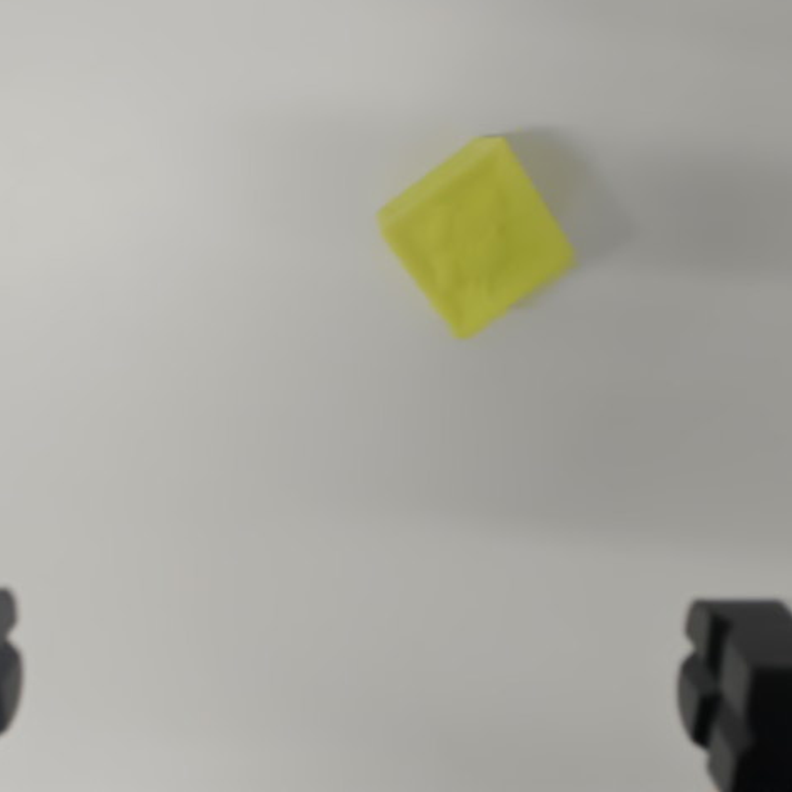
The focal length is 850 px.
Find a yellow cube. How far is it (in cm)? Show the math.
Location: (473, 231)
Opposite edges: (416, 279), (537, 192)
Apparent size = √((537 - 416)² + (279 - 192)²) = 149 px
Actual size ≈ 5.3 cm
Depth = focal length × actual size / apparent size = 850 × 5.3 / 149 = 30.2 cm
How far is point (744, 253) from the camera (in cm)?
36.7
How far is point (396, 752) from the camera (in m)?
0.437
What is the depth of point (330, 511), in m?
0.398
